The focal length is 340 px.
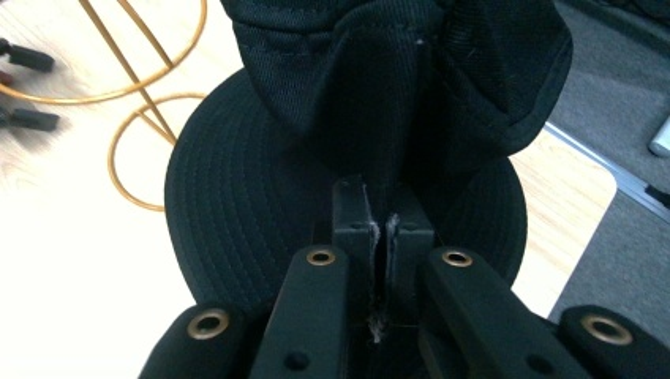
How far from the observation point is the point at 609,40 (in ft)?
4.802

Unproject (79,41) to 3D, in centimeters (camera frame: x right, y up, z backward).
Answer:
(-35.0, 20.3, -46.8)

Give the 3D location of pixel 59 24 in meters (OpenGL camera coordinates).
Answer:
(-0.387, 0.232, -0.480)

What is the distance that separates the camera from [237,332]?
5.6 centimetres

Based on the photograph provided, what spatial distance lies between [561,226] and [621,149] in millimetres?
1153

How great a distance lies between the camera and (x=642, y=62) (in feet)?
4.657

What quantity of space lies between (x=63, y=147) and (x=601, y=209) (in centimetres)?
63.7

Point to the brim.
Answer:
(237, 206)

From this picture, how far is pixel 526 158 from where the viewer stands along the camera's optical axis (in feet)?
1.396

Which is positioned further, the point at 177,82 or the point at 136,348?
the point at 177,82

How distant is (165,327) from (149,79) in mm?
230

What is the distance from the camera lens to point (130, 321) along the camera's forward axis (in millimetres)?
325

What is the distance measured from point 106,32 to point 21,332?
0.284m

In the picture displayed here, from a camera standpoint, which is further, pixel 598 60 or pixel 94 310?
pixel 598 60

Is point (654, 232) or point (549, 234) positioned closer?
point (549, 234)

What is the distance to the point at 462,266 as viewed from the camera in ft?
0.230

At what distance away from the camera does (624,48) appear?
57.09 inches

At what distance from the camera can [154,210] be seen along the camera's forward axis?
37.2cm
